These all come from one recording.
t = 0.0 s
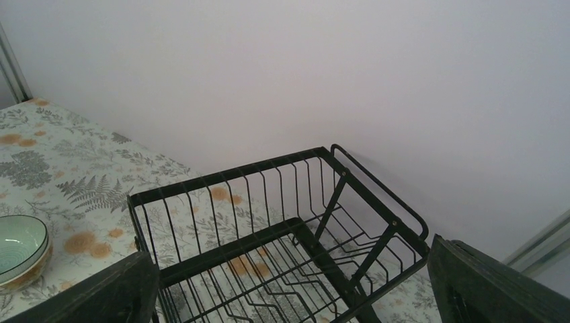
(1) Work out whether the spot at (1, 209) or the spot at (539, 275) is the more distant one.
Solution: spot at (1, 209)
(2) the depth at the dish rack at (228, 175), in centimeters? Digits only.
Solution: 35.3
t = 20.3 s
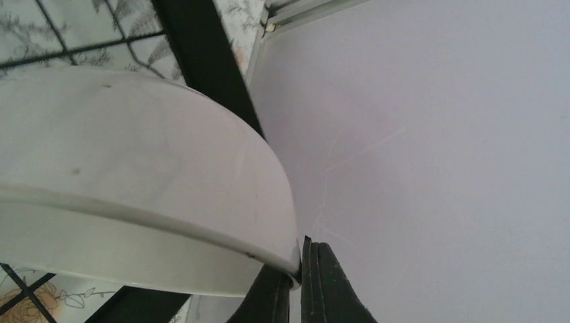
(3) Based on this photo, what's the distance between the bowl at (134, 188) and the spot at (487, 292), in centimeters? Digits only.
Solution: 22.1
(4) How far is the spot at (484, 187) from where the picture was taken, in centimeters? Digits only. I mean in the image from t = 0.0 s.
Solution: 43.1
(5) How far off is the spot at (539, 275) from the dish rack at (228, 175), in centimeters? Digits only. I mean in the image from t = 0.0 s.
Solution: 48.1
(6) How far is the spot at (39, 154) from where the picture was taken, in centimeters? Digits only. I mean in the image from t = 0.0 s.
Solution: 63.6
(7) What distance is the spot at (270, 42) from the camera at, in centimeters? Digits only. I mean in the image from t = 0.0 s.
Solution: 44.4
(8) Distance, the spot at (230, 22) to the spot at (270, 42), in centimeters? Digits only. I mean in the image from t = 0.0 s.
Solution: 7.4
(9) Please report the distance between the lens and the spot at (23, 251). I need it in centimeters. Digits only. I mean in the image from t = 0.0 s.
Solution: 44.0
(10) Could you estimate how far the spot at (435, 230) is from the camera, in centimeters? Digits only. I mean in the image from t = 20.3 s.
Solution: 21.5
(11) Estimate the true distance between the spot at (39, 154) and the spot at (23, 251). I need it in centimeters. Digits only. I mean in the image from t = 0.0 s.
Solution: 29.1
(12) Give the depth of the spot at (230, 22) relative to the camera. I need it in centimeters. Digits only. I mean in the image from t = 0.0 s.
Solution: 45.2
